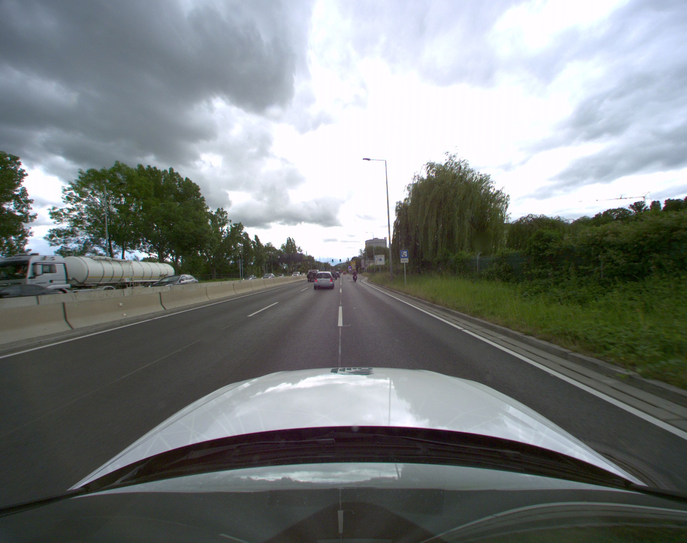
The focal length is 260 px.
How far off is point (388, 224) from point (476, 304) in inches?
593

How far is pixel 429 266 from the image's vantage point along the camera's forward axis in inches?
1005

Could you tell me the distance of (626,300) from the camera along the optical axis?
626 centimetres

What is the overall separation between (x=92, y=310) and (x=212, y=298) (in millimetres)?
6693

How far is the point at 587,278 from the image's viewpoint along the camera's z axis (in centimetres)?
795

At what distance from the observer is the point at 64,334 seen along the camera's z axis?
20.8 feet

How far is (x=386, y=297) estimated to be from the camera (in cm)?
1488

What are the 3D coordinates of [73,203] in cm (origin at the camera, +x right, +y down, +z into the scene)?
(-3385, -809, 3164)

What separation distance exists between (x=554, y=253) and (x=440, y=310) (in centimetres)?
481

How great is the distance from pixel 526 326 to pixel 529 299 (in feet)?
11.3

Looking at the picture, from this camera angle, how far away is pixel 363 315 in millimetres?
8857

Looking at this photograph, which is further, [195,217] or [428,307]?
[195,217]

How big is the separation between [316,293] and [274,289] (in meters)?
6.67

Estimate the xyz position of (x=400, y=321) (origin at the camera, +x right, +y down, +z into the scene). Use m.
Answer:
(1.58, 1.54, 7.79)

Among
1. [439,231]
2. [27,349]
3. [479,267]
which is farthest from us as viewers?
[439,231]

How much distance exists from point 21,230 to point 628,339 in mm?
42759

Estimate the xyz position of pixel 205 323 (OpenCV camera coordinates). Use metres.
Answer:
(-4.40, 1.63, 7.88)

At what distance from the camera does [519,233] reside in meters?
18.4

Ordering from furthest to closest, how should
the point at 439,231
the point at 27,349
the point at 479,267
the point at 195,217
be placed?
the point at 195,217, the point at 439,231, the point at 479,267, the point at 27,349

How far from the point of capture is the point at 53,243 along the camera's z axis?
103 ft

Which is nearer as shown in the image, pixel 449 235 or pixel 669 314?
pixel 669 314

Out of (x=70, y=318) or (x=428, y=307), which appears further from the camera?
(x=428, y=307)

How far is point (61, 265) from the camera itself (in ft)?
56.9
